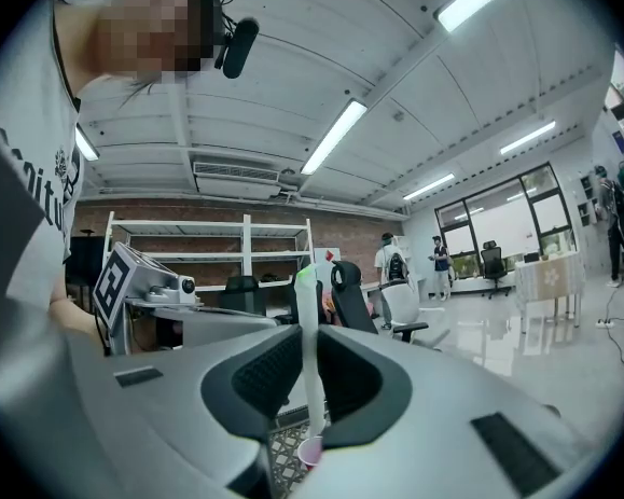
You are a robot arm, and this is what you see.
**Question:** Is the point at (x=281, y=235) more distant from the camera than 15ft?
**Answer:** no

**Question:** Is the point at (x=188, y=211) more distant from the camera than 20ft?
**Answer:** no

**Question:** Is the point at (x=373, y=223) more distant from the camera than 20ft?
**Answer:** no

